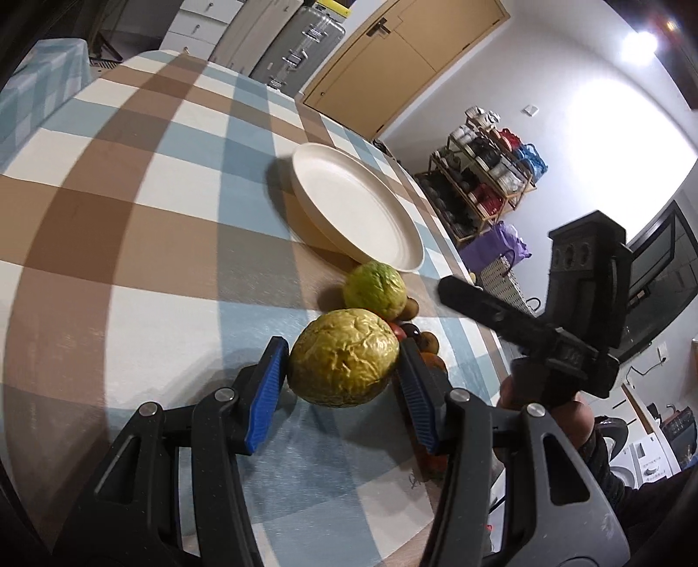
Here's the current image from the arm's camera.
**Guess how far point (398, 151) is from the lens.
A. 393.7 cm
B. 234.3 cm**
B.

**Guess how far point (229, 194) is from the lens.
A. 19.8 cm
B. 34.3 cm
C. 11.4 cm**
A.

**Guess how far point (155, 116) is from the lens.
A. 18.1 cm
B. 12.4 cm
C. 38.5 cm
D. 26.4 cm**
A.

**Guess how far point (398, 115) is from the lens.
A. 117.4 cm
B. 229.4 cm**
B.

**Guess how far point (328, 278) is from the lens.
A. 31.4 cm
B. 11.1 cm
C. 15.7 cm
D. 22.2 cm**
D.

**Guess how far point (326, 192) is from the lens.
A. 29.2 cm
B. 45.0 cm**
A.

